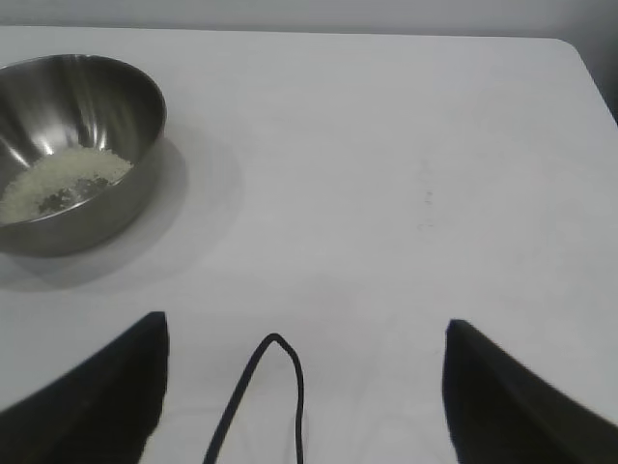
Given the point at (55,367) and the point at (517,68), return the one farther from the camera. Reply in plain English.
The point at (517,68) is farther.
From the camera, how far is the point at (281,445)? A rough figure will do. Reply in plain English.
Somewhere near 31 cm.
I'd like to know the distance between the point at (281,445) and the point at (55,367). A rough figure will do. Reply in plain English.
17 cm
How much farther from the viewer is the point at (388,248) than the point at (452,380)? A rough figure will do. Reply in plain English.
The point at (388,248) is farther by 29 cm.
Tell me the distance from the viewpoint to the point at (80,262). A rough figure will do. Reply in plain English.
The point at (80,262) sits about 41 cm away.
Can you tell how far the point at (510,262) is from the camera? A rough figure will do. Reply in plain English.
It's about 40 cm away.
